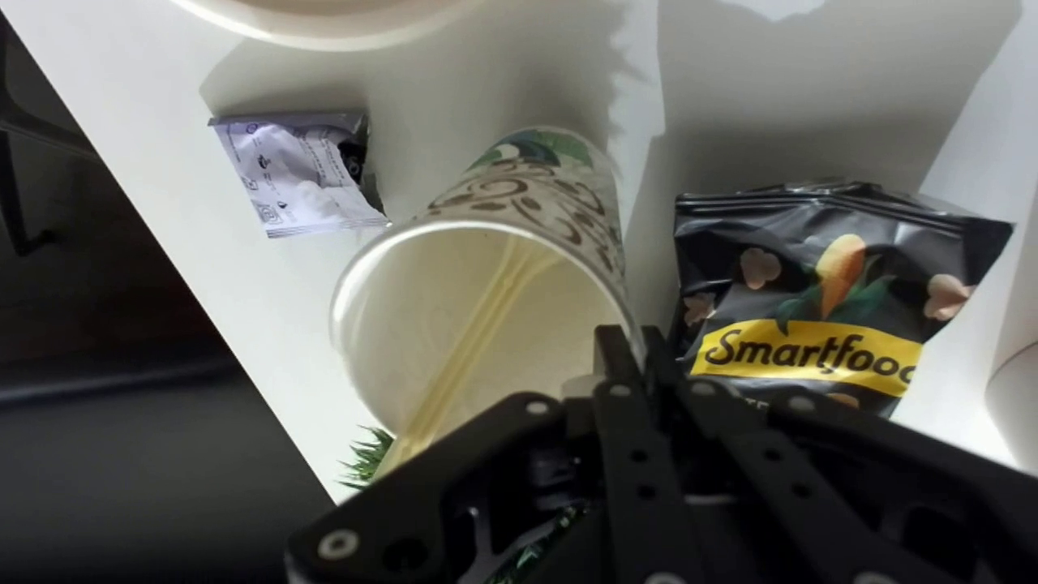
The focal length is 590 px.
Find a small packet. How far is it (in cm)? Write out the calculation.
Position in the image: (301, 175)
Endpoints: (292, 114), (305, 233)
Size in pixels = √((305 - 292)² + (233 - 114)²) = 120 px
True size ≈ 5.6 cm
Distance from the camera = focal length × true size / size in pixels = 590 × 5.6 / 120 = 27.5 cm
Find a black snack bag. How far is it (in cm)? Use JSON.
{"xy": [801, 324], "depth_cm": 24.4}
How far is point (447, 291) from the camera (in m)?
0.195
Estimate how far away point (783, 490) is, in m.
0.089
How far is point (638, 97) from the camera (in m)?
0.233
